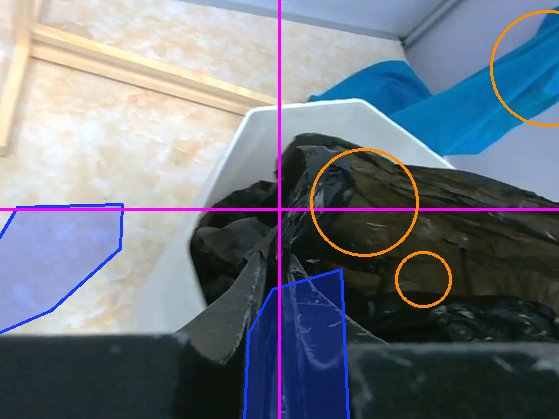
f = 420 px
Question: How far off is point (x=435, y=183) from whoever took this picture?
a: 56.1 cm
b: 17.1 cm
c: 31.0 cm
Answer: b: 17.1 cm

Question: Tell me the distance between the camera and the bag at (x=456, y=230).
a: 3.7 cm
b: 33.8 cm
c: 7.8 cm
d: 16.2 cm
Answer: d: 16.2 cm

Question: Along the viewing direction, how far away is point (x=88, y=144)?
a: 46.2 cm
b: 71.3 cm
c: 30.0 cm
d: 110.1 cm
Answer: a: 46.2 cm

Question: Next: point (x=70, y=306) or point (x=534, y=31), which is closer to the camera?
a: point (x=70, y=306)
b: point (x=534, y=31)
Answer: a: point (x=70, y=306)

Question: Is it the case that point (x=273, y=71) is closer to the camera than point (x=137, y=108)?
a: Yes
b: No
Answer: b: No

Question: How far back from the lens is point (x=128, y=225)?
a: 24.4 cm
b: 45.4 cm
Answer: b: 45.4 cm

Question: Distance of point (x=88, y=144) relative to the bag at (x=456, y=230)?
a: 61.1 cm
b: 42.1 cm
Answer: b: 42.1 cm

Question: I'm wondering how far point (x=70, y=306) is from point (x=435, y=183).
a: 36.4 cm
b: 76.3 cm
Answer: a: 36.4 cm

